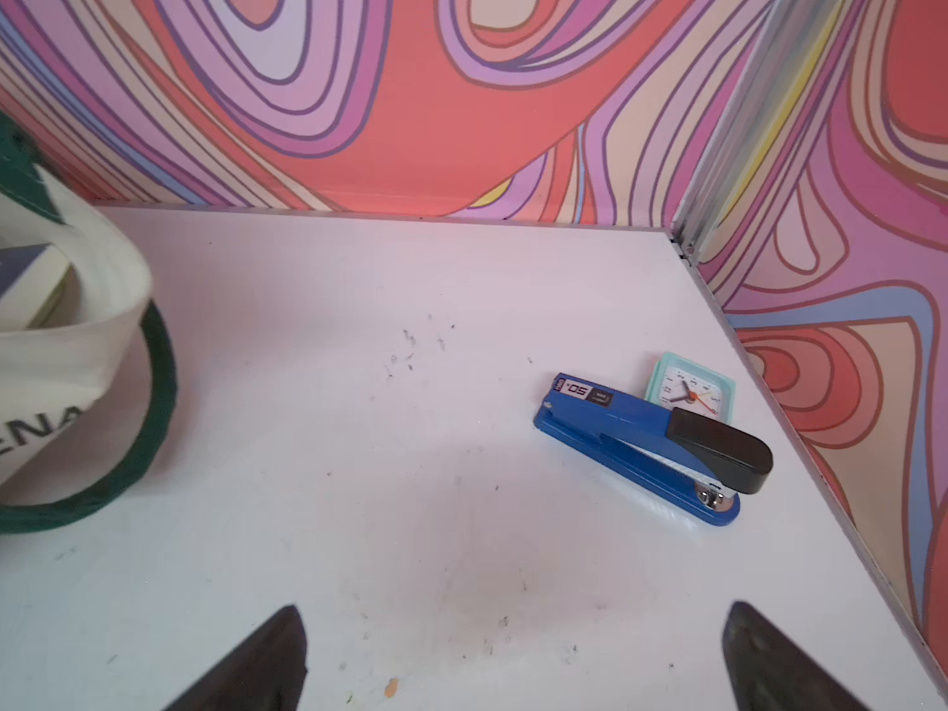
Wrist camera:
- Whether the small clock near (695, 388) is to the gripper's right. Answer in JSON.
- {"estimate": true}
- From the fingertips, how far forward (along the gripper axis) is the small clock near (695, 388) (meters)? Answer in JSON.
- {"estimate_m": 0.245}
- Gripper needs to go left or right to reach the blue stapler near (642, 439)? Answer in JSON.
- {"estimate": "right"}
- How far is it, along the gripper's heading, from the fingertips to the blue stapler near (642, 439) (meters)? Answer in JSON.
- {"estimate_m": 0.176}
